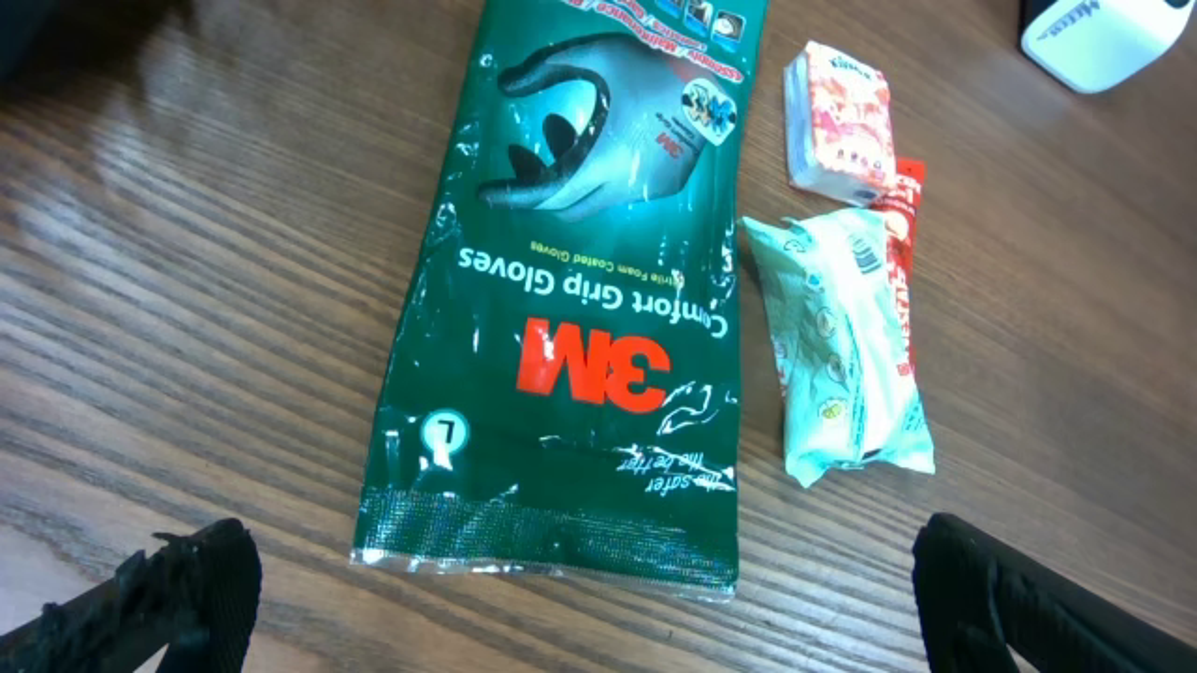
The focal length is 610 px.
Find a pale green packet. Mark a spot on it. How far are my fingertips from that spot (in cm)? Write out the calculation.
Where the fingertips would meet: at (593, 552), depth ≈ 9.5 cm
Pale green packet: at (853, 408), depth ≈ 24.4 cm
Ahead = object depth - fingertip depth = 24.4 - 9.5 = 14.9 cm
Right of the fingertips ≈ 10.3 cm
Down from the fingertips ≈ -0.5 cm
Distance = √(ahead² + right² + down²) = √(14.9² + 10.3² + (-0.5)²) = 18.1 cm
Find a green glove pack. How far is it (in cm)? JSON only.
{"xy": [550, 464], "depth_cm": 21.6}
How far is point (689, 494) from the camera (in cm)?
23.0
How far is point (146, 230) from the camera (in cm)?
19.8
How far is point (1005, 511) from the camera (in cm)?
31.6
